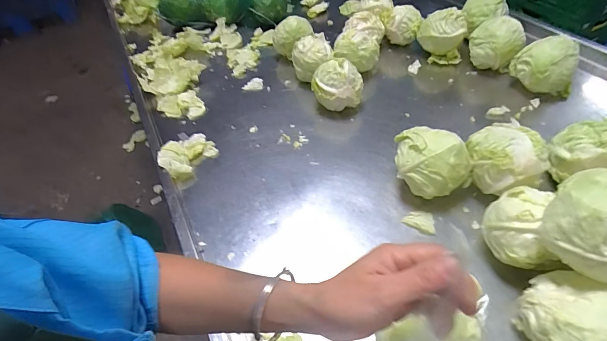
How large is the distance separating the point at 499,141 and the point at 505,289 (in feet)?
0.795

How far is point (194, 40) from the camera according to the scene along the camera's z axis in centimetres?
108.1

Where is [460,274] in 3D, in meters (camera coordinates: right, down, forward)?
(0.103, 0.069, 0.220)

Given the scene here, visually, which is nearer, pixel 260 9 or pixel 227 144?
pixel 227 144

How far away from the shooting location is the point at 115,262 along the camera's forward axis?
258 mm

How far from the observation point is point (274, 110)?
2.836 feet

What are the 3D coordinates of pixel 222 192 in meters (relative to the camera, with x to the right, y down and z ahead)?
(-0.168, 0.045, 0.691)

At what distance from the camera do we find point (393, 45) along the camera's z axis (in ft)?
3.356

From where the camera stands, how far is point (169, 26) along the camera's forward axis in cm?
123.3

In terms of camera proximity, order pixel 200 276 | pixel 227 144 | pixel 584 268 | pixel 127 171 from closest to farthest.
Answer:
pixel 200 276 → pixel 584 268 → pixel 227 144 → pixel 127 171

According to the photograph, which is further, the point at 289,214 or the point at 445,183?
the point at 289,214

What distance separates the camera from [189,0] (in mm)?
1156

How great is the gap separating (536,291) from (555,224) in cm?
9.8

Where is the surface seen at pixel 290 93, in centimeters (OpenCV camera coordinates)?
(-3.5, -21.4, 92.7)

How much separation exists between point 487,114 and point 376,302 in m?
0.698

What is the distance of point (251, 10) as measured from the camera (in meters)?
1.142

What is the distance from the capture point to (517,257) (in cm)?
48.6

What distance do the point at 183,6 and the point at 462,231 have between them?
1128mm

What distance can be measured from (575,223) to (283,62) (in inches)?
32.46

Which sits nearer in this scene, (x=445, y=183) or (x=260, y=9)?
(x=445, y=183)

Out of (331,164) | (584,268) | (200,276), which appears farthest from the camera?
(331,164)

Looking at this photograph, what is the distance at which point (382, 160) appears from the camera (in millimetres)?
708

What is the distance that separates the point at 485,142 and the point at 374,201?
221 millimetres
